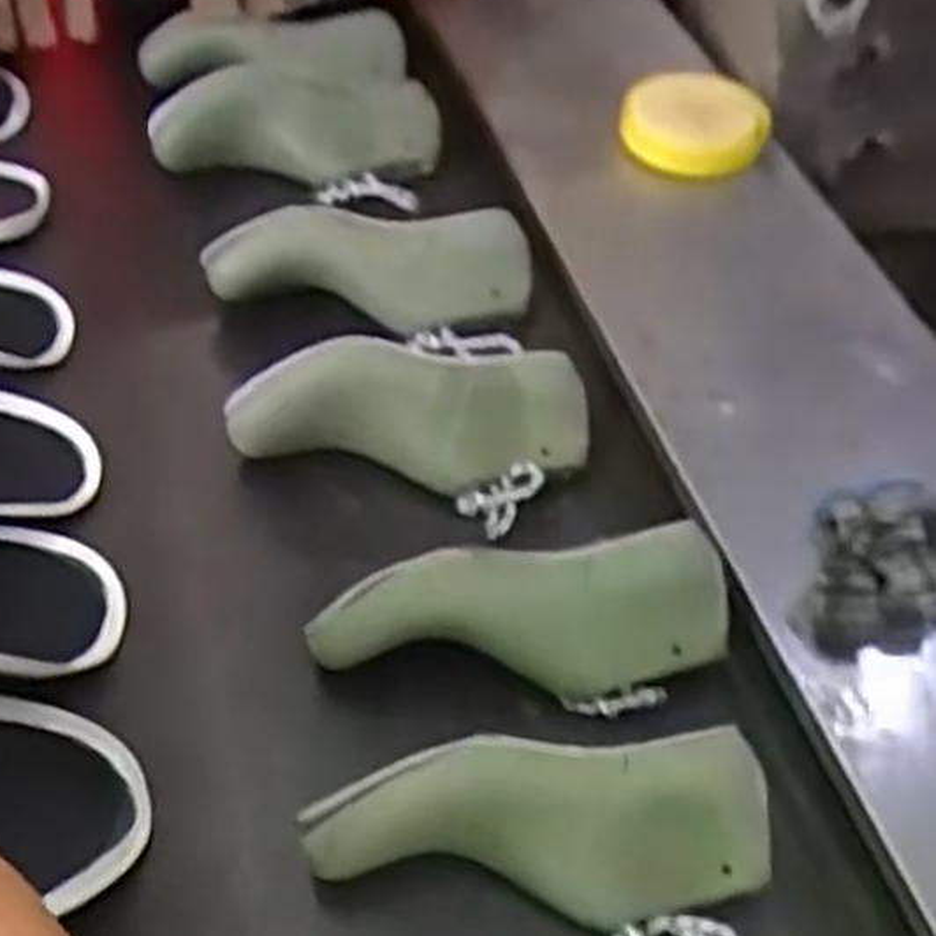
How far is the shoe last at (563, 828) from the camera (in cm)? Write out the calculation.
Edge pixels: (301, 842), (769, 824)
Actual size ~ 24.5 cm
Apparent size = sqrt((769 - 301)**2 + (842 - 824)**2) = 468 px
Focal length ~ 1130 px
Depth = focal length * actual size / apparent size = 1130 * 24.5 / 468 = 59.2 cm
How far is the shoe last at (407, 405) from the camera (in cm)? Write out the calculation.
Edge pixels: (227, 400), (589, 430)
Actual size ~ 25.6 cm
Apparent size = sqrt((589 - 227)**2 + (430 - 400)**2) = 363 px
Depth = focal length * actual size / apparent size = 1130 * 25.6 / 363 = 79.7 cm
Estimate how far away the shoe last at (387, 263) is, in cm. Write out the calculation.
Edge pixels: (202, 267), (532, 273)
Actual size ~ 25.5 cm
Apparent size = sqrt((532 - 202)**2 + (273 - 267)**2) = 330 px
Depth = focal length * actual size / apparent size = 1130 * 25.5 / 330 = 87.3 cm
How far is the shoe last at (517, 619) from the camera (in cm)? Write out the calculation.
Edge pixels: (308, 649), (728, 598)
Actual size ~ 25.3 cm
Apparent size = sqrt((728 - 308)**2 + (649 - 598)**2) = 423 px
Depth = focal length * actual size / apparent size = 1130 * 25.3 / 423 = 67.6 cm
